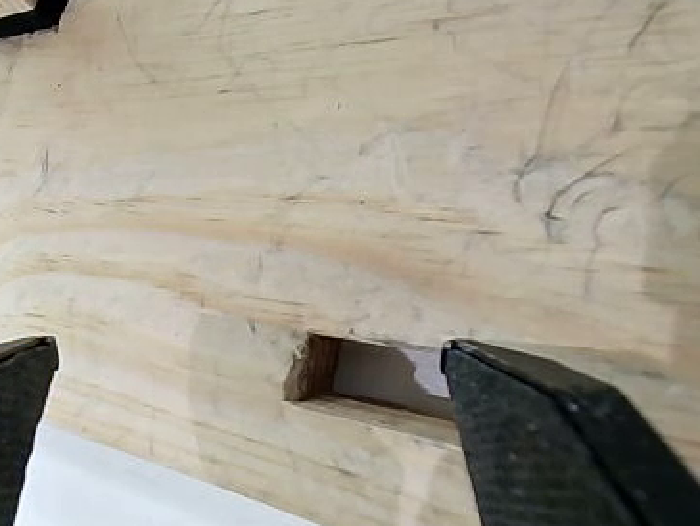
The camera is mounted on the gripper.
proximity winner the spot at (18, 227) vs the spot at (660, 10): The spot at (660, 10)
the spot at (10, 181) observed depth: 6.6 inches
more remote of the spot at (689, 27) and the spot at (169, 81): The spot at (169, 81)
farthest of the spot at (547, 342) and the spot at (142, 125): The spot at (142, 125)
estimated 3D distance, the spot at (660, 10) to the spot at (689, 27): 0.2 inches
